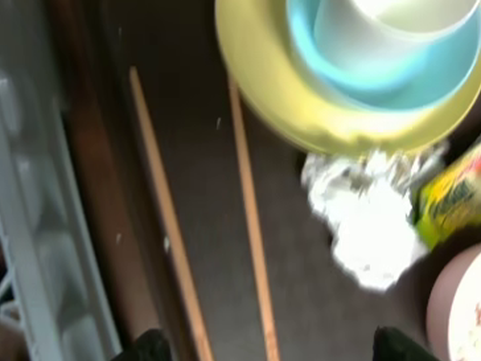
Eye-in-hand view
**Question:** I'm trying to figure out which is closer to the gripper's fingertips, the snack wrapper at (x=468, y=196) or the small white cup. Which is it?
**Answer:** the small white cup

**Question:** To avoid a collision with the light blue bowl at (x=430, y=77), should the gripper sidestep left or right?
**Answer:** left

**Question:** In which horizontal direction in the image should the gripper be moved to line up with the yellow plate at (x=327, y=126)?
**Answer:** right

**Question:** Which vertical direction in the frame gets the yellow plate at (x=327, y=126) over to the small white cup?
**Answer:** up

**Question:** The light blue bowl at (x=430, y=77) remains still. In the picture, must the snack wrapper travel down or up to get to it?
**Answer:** up

